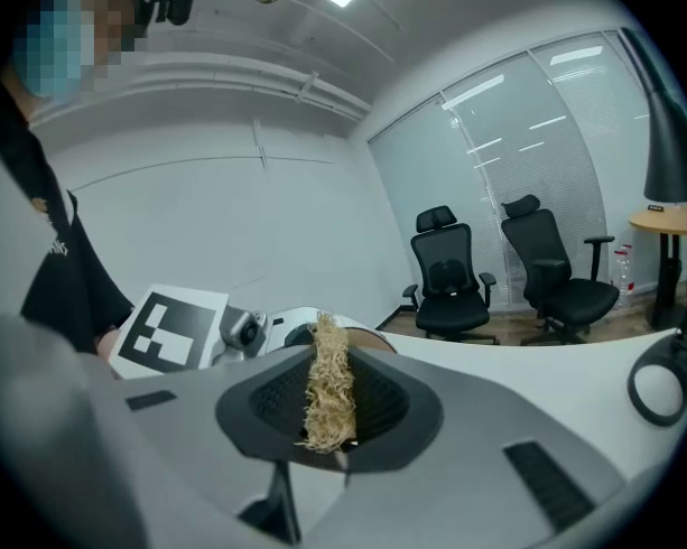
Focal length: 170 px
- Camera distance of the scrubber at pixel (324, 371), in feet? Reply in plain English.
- The scrubber at pixel (324, 371) appears at a camera distance of 0.3 ft.
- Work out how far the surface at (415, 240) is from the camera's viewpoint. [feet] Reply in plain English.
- The estimated depth of the surface at (415, 240) from the camera is 4.8 ft.
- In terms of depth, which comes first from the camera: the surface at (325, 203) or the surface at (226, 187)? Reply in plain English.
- Measured from the camera, the closer of the surface at (325, 203) and the surface at (226, 187) is the surface at (226, 187).
